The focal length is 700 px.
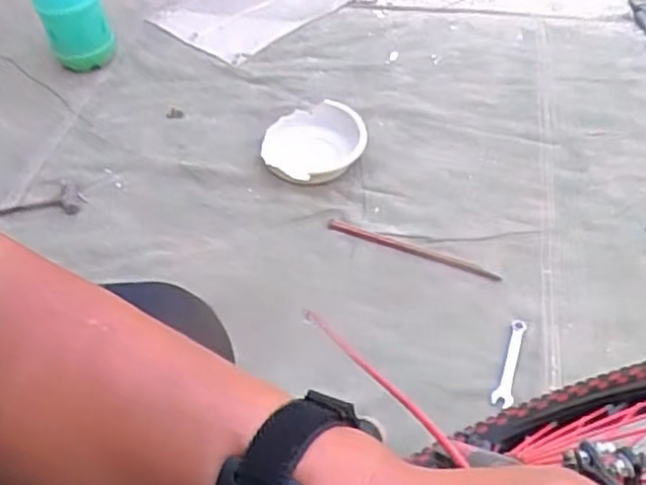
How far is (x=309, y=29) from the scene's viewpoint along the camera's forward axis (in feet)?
4.785

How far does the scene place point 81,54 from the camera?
136.1 cm

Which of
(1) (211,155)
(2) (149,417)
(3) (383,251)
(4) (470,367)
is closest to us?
(2) (149,417)

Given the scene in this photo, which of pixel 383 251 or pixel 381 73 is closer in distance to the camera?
pixel 383 251

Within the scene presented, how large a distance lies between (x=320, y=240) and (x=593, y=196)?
1.425ft

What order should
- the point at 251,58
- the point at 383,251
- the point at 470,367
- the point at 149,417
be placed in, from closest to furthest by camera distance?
the point at 149,417 < the point at 470,367 < the point at 383,251 < the point at 251,58

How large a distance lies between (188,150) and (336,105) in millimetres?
275

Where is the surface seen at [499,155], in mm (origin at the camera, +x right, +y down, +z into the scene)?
(294, -145, 1151)

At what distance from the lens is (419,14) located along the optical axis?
1458 mm

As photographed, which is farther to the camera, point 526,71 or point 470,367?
point 526,71

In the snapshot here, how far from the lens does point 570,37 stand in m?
1.323

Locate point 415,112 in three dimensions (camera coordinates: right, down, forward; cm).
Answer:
(16.5, -23.2, 124.4)

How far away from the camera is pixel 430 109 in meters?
1.239

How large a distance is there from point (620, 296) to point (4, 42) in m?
1.291

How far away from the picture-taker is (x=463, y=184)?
112.8 centimetres

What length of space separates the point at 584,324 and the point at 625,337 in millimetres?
59

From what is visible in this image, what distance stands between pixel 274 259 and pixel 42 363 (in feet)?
2.567

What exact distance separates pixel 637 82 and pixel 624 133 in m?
0.133

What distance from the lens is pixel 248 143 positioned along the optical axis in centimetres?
124.1

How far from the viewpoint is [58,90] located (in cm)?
137.1

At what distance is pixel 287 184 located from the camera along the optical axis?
1.134 metres

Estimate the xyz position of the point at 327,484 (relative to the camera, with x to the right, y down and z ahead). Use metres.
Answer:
(0.002, 0.087, 0.252)

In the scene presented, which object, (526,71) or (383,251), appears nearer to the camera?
(383,251)
